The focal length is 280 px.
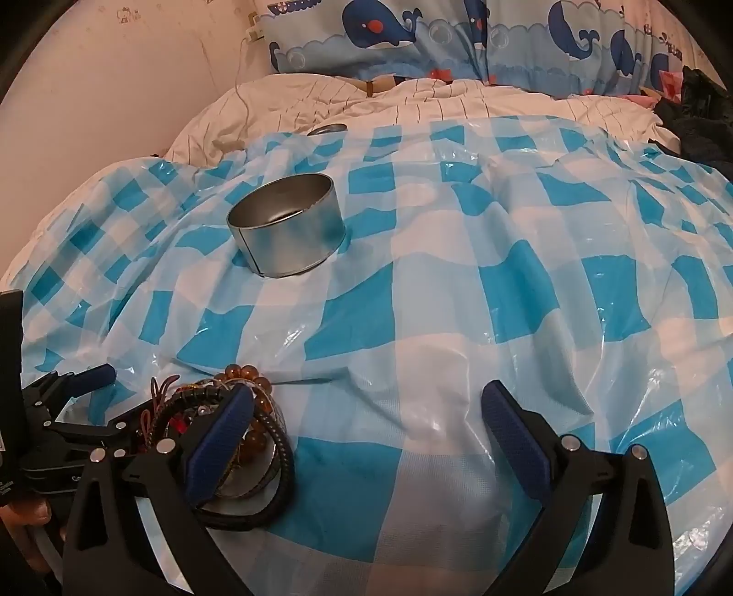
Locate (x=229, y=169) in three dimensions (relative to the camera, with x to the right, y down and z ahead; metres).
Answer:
(-0.296, -0.297, 0.501)

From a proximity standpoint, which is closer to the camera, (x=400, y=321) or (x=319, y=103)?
(x=400, y=321)

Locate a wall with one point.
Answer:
(113, 91)

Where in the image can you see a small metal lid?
(327, 129)

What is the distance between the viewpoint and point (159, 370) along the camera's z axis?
18.6cm

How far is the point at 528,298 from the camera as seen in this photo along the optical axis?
126 mm

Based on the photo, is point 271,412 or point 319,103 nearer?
point 271,412

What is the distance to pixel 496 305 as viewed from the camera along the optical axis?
0.140 metres

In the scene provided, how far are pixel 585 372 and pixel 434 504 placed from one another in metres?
0.096

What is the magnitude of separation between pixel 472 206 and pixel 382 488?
0.200m

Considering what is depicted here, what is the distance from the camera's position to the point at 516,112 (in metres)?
0.454

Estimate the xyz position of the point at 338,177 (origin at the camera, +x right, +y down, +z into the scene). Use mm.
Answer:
(-37, -165, 329)

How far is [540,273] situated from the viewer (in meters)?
0.124

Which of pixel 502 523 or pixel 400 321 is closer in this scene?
pixel 502 523

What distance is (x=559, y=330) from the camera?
3.94 inches

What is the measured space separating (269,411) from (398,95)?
0.867 metres

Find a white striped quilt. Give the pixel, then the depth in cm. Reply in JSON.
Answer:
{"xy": [412, 106], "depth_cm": 57.3}

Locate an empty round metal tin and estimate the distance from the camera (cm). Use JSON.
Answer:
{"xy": [288, 228], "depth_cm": 19.7}

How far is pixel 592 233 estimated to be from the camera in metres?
0.139

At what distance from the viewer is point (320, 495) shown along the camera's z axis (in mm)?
103

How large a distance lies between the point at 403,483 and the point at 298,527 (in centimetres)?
5.1
